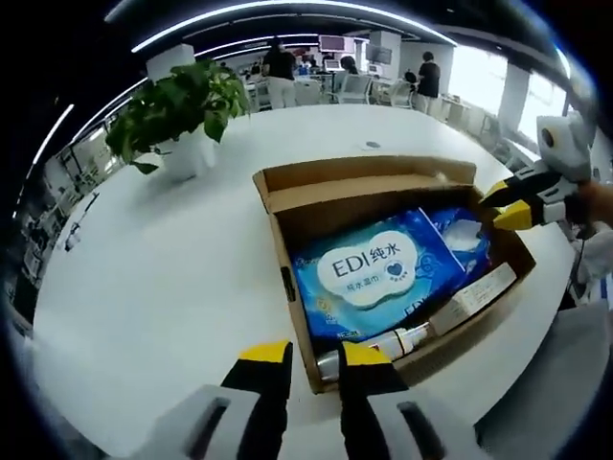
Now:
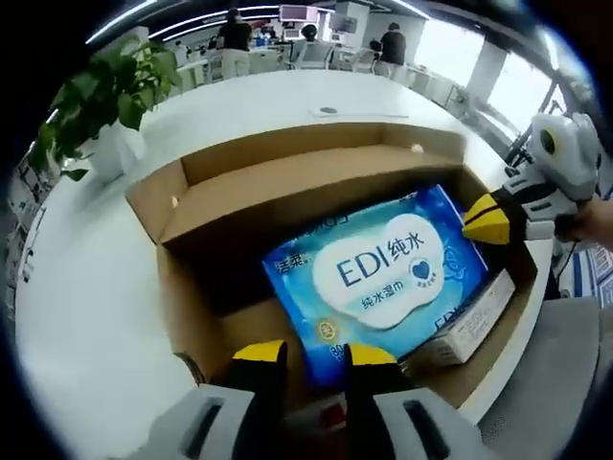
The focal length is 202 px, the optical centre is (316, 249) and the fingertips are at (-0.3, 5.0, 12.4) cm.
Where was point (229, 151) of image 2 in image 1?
[299, 171]
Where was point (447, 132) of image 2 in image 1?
[464, 162]
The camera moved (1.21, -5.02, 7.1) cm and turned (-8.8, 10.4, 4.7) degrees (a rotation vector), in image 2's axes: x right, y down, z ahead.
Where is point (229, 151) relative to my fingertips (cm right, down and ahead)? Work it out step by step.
In image 1: (299, 171)
Lens distortion: too large to triangulate
Estimated depth ≈ 20.4 cm
Right of the camera ≈ -10.3 cm
Down from the camera ≈ -11.6 cm
From the fingertips = (right, down, depth) - fingertips = (-10.3, -11.6, 20.4) - (-0.3, 5.0, 12.4) = (-10.0, -16.6, 8.0) cm
Would the fingertips close on that exact spot? no
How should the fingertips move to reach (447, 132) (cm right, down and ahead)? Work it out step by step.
In image 1: (464, 162)
Lens distortion: too large to triangulate
Estimated depth ≈ 18.0 cm
Right of the camera ≈ 16.3 cm
Down from the camera ≈ -14.5 cm
From the fingertips = (right, down, depth) - fingertips = (16.3, -14.5, 18.0) - (-0.3, 5.0, 12.4) = (16.6, -19.5, 5.6) cm
Would the fingertips close on that exact spot? no
